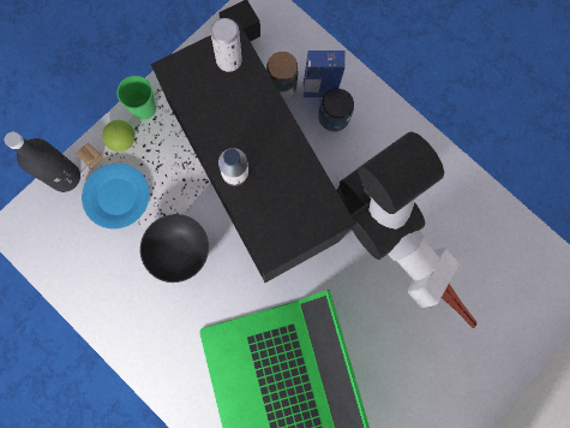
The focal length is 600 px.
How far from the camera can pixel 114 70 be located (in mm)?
2274

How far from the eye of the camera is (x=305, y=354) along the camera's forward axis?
1.369 m

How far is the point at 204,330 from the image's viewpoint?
1.372m

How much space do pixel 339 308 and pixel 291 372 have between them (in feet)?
0.592

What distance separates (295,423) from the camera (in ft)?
4.404

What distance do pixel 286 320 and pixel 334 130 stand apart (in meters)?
0.470

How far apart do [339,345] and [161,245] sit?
490 mm

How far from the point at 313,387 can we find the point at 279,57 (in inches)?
29.82

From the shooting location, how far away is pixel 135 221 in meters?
1.404

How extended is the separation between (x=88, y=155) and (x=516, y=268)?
1051 mm

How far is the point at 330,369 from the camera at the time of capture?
4.161 ft

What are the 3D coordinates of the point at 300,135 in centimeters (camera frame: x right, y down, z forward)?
(3.2, -15.9, 120.2)

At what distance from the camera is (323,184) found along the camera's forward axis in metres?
1.185

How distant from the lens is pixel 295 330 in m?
1.377

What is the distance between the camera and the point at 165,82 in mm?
1213

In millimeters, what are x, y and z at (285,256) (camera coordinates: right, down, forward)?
(0, 82, 1158)

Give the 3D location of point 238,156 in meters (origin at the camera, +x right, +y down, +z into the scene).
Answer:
(-0.084, -0.102, 1.068)
